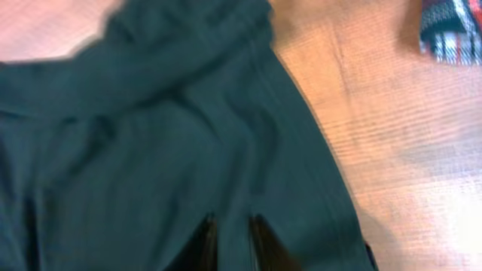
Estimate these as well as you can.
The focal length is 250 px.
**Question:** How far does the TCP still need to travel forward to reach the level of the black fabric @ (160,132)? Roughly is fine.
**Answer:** Estimated 0.13 meters.

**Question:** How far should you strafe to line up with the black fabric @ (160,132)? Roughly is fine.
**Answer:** Looks like 0.07 meters to the left.

